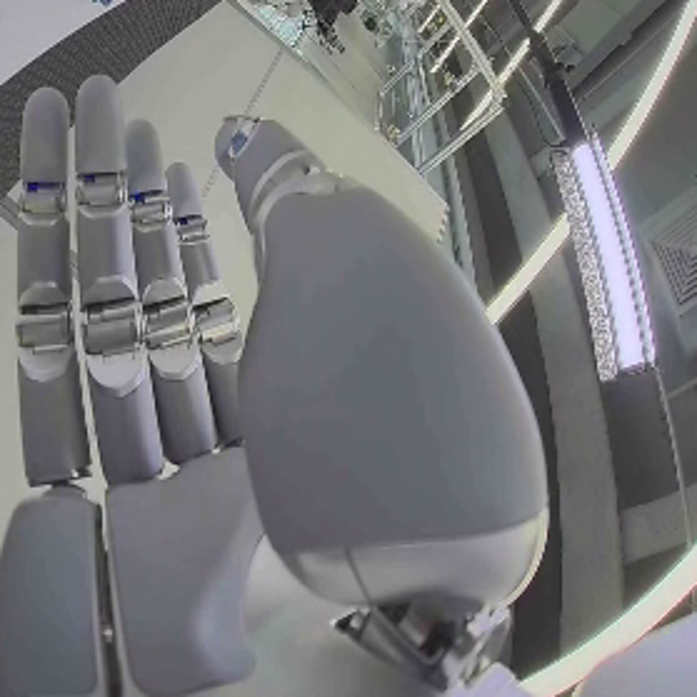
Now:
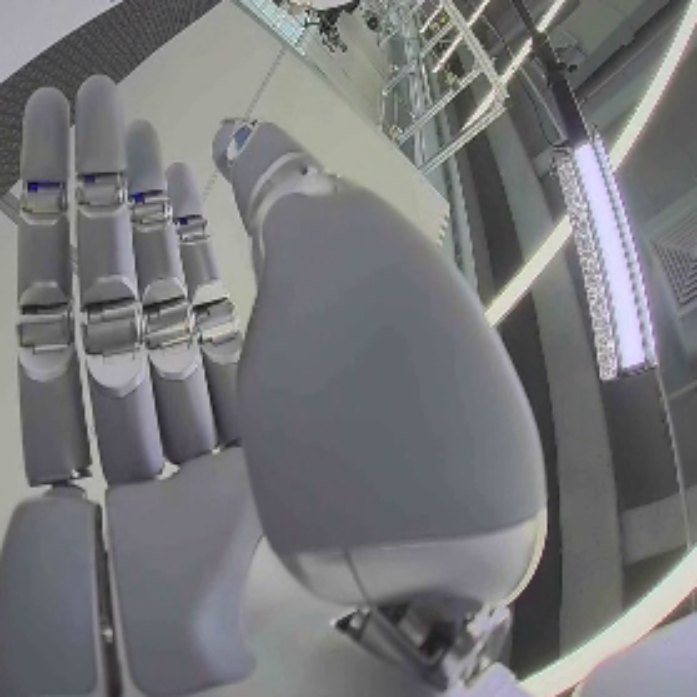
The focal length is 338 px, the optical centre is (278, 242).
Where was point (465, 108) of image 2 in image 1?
[463, 108]
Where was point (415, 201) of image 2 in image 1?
[415, 200]
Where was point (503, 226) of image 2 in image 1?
[501, 226]
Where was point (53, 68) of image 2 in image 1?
[48, 73]
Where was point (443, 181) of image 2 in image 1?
[441, 181]
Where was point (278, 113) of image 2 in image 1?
[278, 112]
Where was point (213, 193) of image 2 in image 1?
[213, 193]
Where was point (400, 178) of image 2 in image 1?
[399, 178]
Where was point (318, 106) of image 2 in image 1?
[315, 107]
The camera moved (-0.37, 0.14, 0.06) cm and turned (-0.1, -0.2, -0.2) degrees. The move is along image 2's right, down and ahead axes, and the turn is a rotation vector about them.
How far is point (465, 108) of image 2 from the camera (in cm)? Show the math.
Same point in image 1: (463, 108)
Lens distortion: too large to triangulate
Depth ≈ 250.9 cm
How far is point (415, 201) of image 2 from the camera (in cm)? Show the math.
Same point in image 1: (415, 200)
Lens distortion: too large to triangulate
Depth ≈ 127.0 cm
